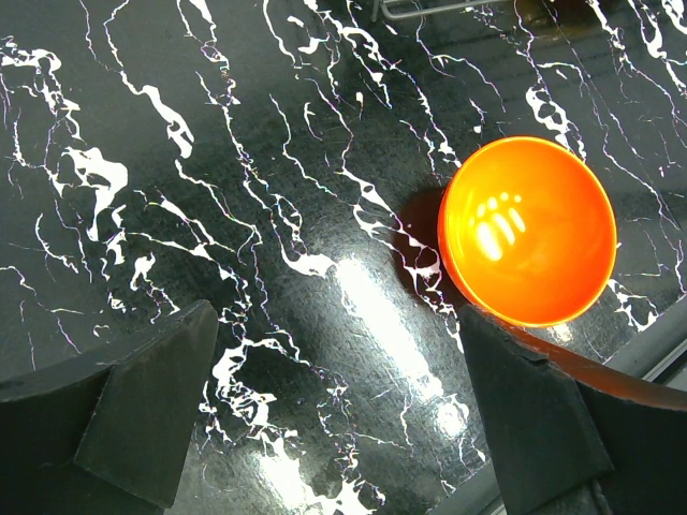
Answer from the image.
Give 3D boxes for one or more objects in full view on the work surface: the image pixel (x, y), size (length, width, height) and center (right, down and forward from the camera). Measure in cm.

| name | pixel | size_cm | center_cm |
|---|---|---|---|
| orange bowl | [527, 233] | [11.0, 10.8, 5.5] | [10.6, -1.3, 26.9] |

